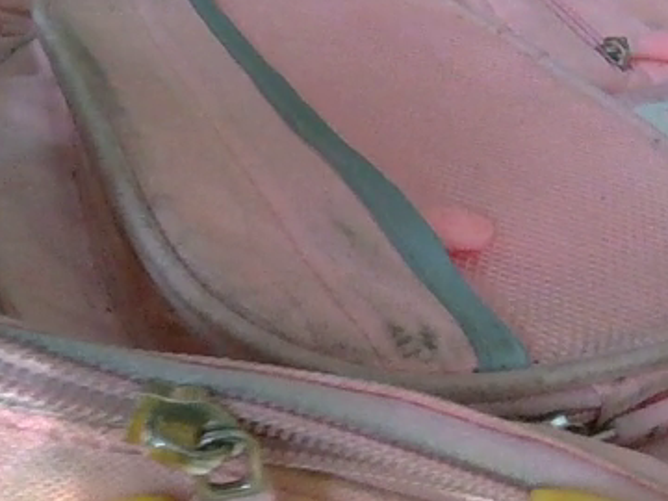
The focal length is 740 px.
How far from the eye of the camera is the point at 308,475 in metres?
0.090

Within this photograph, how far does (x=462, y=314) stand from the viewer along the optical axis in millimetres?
127

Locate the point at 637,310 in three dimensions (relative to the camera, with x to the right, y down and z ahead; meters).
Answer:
(0.057, 0.011, 0.138)

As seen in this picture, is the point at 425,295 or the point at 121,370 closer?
the point at 121,370

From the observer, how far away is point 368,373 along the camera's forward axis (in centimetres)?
11.4

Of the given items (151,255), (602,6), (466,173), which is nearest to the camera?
(151,255)

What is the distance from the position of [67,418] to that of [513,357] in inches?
2.82

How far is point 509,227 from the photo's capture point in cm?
15.8

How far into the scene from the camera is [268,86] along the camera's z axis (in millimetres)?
186

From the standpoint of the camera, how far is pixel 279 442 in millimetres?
87

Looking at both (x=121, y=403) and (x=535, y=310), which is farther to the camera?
(x=535, y=310)

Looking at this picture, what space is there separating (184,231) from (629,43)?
0.211 metres

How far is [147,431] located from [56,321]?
72 millimetres

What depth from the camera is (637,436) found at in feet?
0.416

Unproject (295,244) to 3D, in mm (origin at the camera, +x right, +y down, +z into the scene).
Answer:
(-7, -1, 136)

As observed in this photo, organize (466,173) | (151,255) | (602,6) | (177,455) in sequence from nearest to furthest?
(177,455), (151,255), (466,173), (602,6)

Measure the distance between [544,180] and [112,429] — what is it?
12.1cm

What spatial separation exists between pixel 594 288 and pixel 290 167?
0.217ft

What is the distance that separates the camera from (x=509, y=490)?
0.298 feet

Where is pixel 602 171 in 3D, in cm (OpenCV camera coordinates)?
(6.4, -1.9, 17.4)

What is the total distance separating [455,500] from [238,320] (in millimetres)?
45

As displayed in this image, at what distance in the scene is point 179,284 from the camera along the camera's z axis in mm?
122

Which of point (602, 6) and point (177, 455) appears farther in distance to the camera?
point (602, 6)
